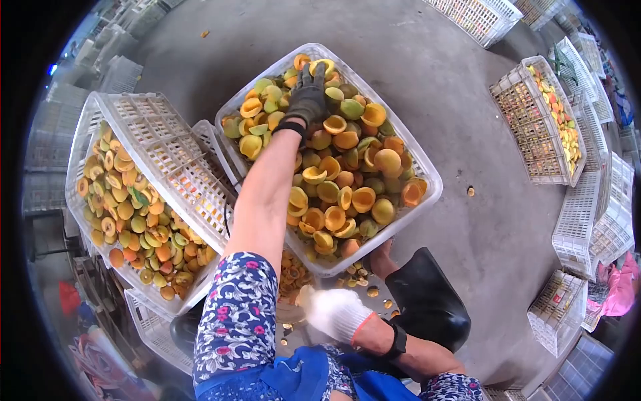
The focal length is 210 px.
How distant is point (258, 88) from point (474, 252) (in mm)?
953

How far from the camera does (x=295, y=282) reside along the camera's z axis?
641 mm

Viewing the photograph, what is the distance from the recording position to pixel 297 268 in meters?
0.64

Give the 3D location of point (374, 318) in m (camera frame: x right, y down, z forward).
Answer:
(0.059, 0.168, 0.275)

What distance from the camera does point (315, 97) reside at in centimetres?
39.1

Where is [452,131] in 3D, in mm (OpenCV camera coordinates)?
(453, -292, 661)

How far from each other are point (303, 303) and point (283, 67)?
1.817ft

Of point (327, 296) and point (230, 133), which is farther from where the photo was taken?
point (230, 133)

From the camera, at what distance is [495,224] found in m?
0.67

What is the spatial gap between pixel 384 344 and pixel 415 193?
324 mm

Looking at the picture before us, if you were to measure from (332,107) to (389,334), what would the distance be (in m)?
0.48

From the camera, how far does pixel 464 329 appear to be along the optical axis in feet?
0.93

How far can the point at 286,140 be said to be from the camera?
32.8 cm

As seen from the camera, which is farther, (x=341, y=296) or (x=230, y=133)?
(x=230, y=133)

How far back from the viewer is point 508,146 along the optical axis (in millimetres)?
626

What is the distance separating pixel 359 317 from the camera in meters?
0.27

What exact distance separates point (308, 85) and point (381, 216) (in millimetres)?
335

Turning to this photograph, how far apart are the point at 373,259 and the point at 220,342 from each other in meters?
0.58

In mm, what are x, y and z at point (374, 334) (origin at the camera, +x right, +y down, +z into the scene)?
(58, 186, 255)

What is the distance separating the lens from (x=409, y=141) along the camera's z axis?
0.41 metres
